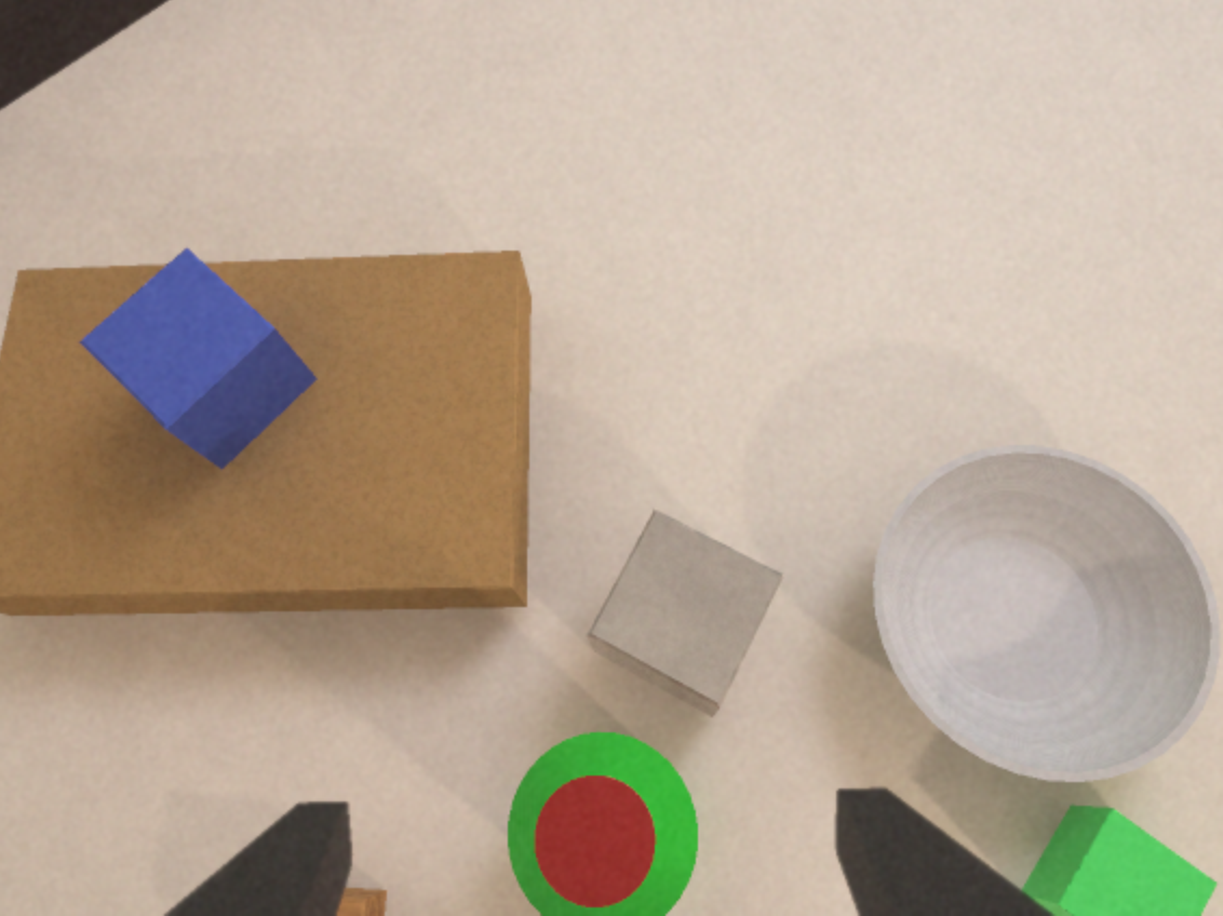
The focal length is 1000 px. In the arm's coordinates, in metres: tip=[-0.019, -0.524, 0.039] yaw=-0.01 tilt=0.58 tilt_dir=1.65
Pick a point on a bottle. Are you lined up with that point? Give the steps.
Bottle: at (601, 830)
Where the gripper would land: (624, 801)
Offset right in the image ≈ -0.006 m
Offset up in the image ≈ -0.007 m
Image right, in the arm's axes = (cos(yaw), sin(yaw)) = (cos(-0.01), sin(-0.01)) = (1.000, -0.010)
Image up, in the arm's axes = (-sin(yaw), cos(yaw)) = (0.010, 1.000)
Move = offset right × image right + offset up × image up = -0.006 × (1.000, -0.010) + (-0.007) × (0.010, 1.000) = (-0.006, -0.007) m
New position = tip + move = (-0.019, -0.524) + (-0.006, -0.007) = (-0.025, -0.531) m
Length of the move = √((-0.006)² + (-0.007)²) = 0.009 m
Lined up (within 0.02 m)? 0.009 < 0.02, so yes
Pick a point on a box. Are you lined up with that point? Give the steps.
Box: at (307, 493)
Where the gripper would land: (624, 801)
Offset right in the image ≈ -0.116 m
Offset up in the image ≈ 0.107 m
Image right, in the arm's axes = (cos(yaw), sin(yaw)) = (cos(-0.01), sin(-0.01)) = (1.000, -0.010)
Image up, in the arm's axes = (-sin(yaw), cos(yaw)) = (0.010, 1.000)
Move = offset right × image right + offset up × image up = -0.116 × (1.000, -0.010) + 0.107 × (0.010, 1.000) = (-0.115, 0.108) m
New position = tip + move = (-0.019, -0.524) + (-0.115, 0.108) = (-0.134, -0.416) m
Length of the move = √((-0.115)² + 0.108²) = 0.158 m
Lined up (within 0.02 m)? 0.158 ≥ 0.02, so no
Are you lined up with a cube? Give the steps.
Cube: at (683, 612)
Where the gripper would land: (624, 801)
Offset right in the image ≈ 0.020 m
Offset up in the image ≈ 0.057 m
Image right, in the arm's axes = (cos(yaw), sin(yaw)) = (cos(-0.01), sin(-0.01)) = (1.000, -0.010)
Image up, in the arm's axes = (-sin(yaw), cos(yaw)) = (0.010, 1.000)
Move = offset right × image right + offset up × image up = 0.020 × (1.000, -0.010) + 0.057 × (0.010, 1.000) = (0.021, 0.057) m
New position = tip + move = (-0.019, -0.524) + (0.021, 0.057) = (0.002, -0.467) m
Length of the move = √(0.021² + 0.057²) = 0.061 m
Lined up (within 0.02 m)? 0.061 ≥ 0.02, so no
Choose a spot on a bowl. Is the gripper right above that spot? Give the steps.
Bowl: at (1046, 612)
Where the gripper would land: (624, 801)
Offset right in the image ≈ 0.157 m
Offset up in the image ≈ 0.060 m
Image right, in the arm's axes = (cos(yaw), sin(yaw)) = (cos(-0.01), sin(-0.01)) = (1.000, -0.010)
Image up, in the arm's axes = (-sin(yaw), cos(yaw)) = (0.010, 1.000)
Move = offset right × image right + offset up × image up = 0.157 × (1.000, -0.010) + 0.060 × (0.010, 1.000) = (0.158, 0.058) m
New position = tip + move = (-0.019, -0.524) + (0.158, 0.058) = (0.139, -0.466) m
Length of the move = √(0.158² + 0.058²) = 0.168 m
Lined up (within 0.02 m)? 0.168 ≥ 0.02, so no
